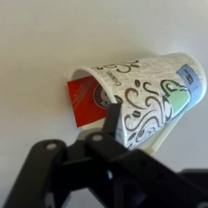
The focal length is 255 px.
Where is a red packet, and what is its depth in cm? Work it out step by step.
Position in the image: (86, 102)
Edge pixels: (83, 77), (95, 121)
Span in the image = √((95 − 83)² + (121 − 77)²) = 46 px
Physical span ≈ 4.7 cm
Depth = focal length × physical span ÷ span in the image = 255 × 4.7 ÷ 46 = 26.1 cm
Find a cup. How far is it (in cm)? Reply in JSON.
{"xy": [154, 94], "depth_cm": 21.1}
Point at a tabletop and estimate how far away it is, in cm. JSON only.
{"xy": [38, 23], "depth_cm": 21.9}
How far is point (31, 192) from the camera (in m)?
0.08
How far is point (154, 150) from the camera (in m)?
0.31
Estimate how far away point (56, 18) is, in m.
0.23
